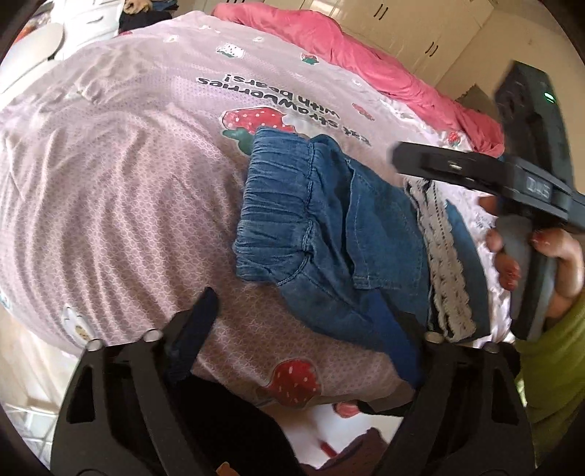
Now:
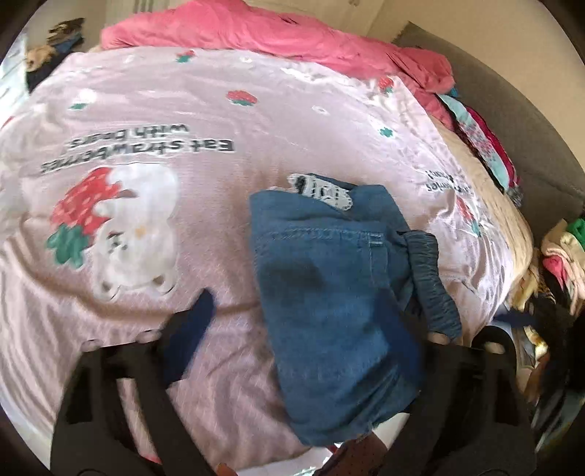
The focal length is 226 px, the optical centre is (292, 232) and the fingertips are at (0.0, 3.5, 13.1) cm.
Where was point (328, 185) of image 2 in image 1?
[440, 196]
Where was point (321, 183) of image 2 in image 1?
[437, 193]
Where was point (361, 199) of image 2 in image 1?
[453, 220]
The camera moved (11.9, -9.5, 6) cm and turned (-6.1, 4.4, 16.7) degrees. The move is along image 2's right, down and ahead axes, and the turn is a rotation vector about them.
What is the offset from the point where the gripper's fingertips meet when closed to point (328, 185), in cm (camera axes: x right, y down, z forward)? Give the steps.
In image 1: (440, 196)
Lens distortion: too large to triangulate
Depth by eye ≈ 20.2 cm
Right of the camera ≈ 3.3 cm
Down from the camera ≈ -4.4 cm
Offset = (right, down, depth) − fingertips = (3.3, -4.4, 20.2) − (0.0, 3.5, 13.1) = (3.3, -7.9, 7.1) cm
Between the fingers? no
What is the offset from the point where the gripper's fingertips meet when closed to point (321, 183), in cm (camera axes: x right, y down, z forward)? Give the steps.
In image 1: (437, 193)
Lens distortion: too large to triangulate
Depth by eye ≈ 19.8 cm
Right of the camera = (x − centre x) × depth / focal length = (321 − 292) × 19.8 / 226 = 2.5 cm
Down from the camera = (y − centre y) × depth / focal length = (183 − 232) × 19.8 / 226 = -4.3 cm
Offset = (right, down, depth) − fingertips = (2.5, -4.3, 19.8) − (0.0, 3.5, 13.1) = (2.5, -7.8, 6.7) cm
Between the fingers? no
